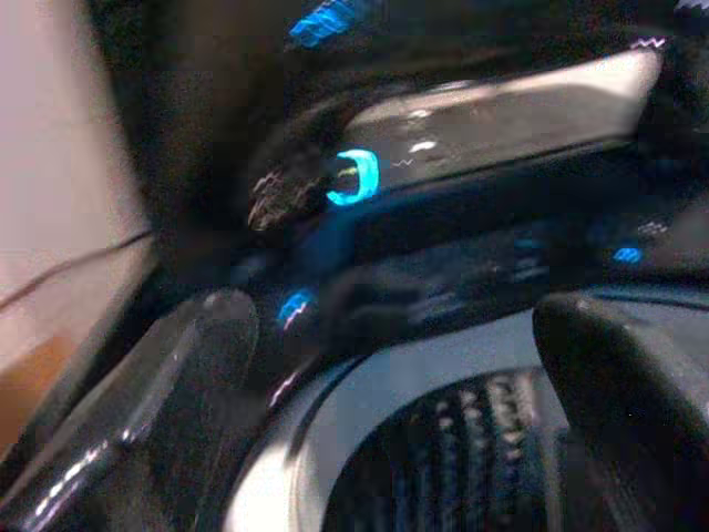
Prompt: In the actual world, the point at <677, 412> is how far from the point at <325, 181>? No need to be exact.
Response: 29 cm

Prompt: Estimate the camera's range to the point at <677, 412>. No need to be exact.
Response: 6 cm

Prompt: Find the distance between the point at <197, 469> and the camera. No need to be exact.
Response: 7 cm

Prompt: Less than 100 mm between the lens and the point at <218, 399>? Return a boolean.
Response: true

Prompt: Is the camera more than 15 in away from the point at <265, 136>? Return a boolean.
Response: false

